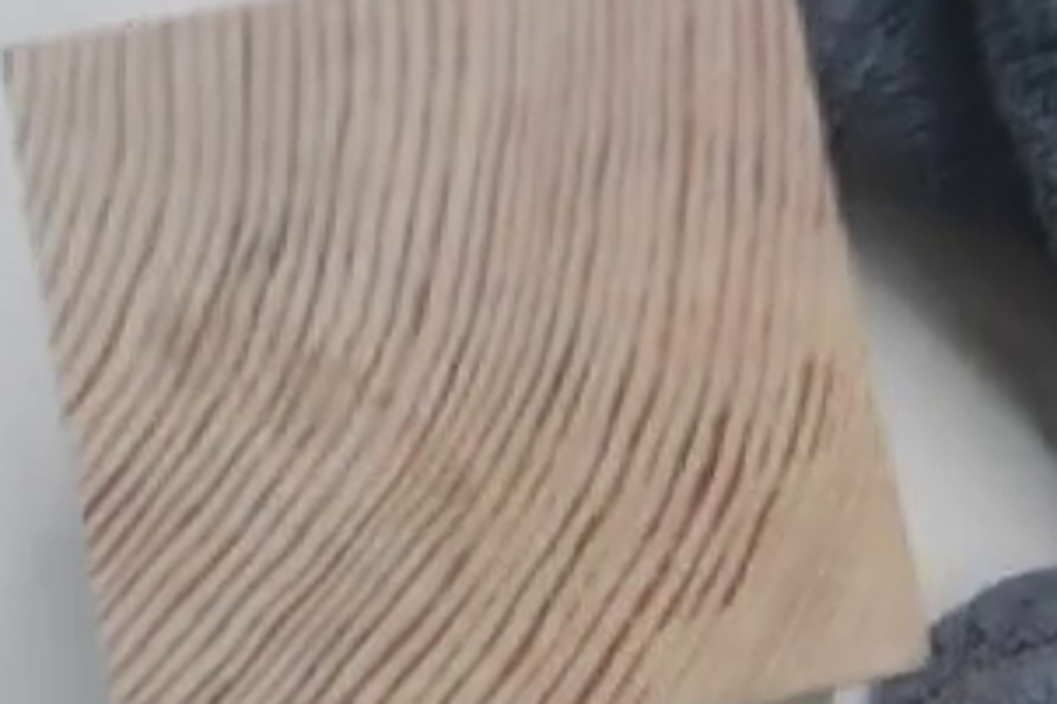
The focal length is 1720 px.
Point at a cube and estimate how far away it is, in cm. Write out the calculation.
Position in the image: (460, 366)
Edges: (75, 447), (859, 296)
Apparent size = sqrt((859 - 75)^2 + (447 - 296)^2) = 798 px
Physical size: about 7.8 cm
Depth = focal length * physical size / apparent size = 1720 * 7.8 / 798 = 16.8 cm
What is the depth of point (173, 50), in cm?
17.2
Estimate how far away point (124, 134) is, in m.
0.171
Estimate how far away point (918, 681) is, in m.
0.237
